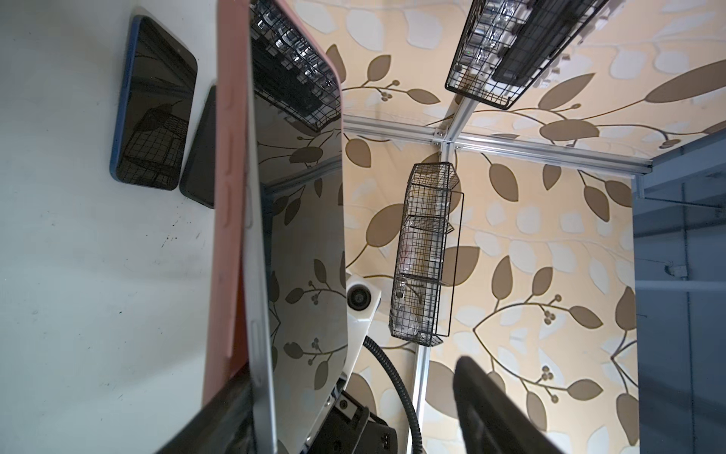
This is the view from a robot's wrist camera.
the phone at (160,73) horizontal side vs hand: left
depth reading for the phone at (160,73) (inches): 10.1
Aim at the phone at (160,73) image vertical direction: up
